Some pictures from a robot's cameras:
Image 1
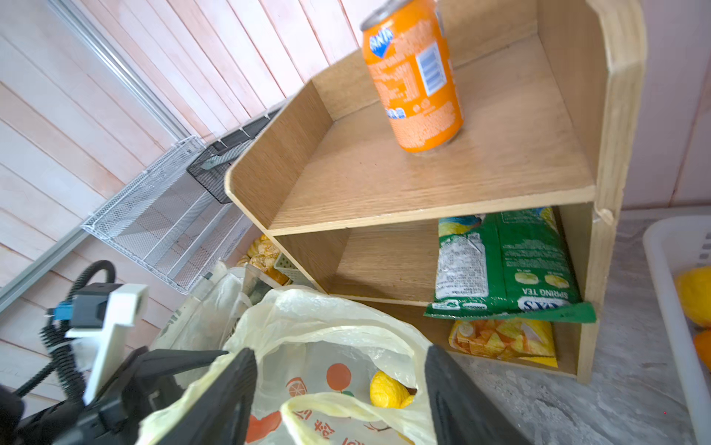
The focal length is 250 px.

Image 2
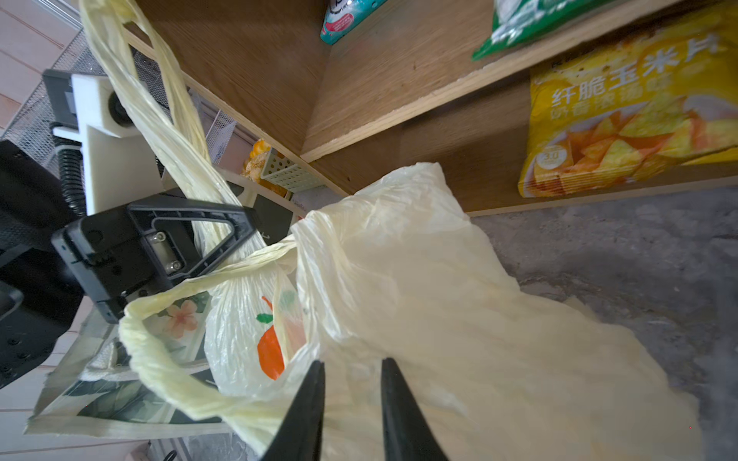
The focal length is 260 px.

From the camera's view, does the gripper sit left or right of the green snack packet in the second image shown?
left
